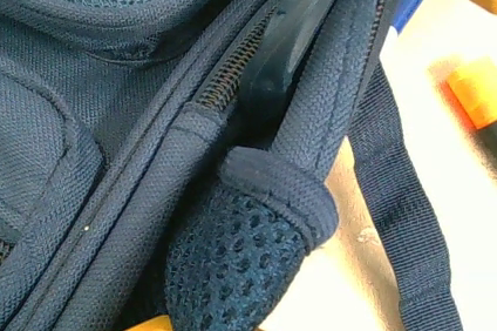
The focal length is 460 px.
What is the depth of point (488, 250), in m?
0.218
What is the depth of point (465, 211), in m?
0.224
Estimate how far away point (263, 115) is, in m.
0.099
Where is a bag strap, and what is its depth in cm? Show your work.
Pixel: (407, 227)
Edge pixels: (389, 258), (444, 241)
Size in the image = sqrt((444 - 389)^2 + (258 - 241)^2) = 58 px
Actual size: about 2.3 cm
Depth = focal length * actual size / size in the image = 460 * 2.3 / 58 = 18.2 cm
